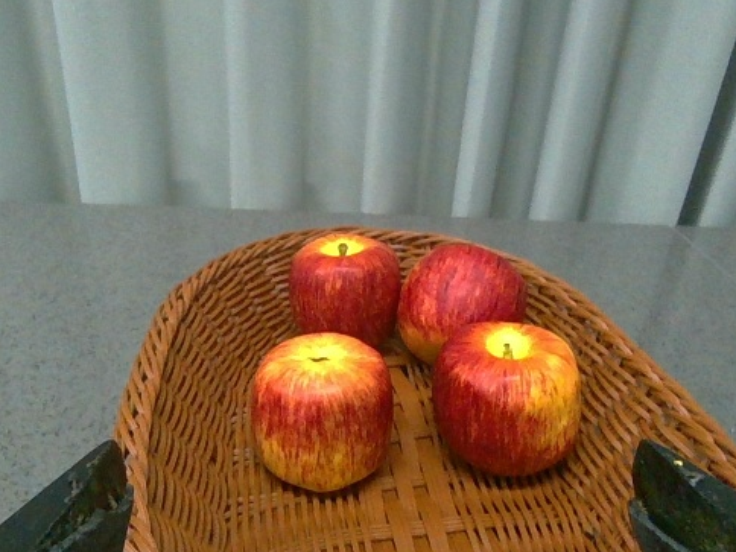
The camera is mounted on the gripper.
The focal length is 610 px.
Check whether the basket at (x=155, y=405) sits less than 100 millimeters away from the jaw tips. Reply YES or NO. NO
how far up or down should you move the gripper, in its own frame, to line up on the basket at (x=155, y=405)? down: 90 millimeters
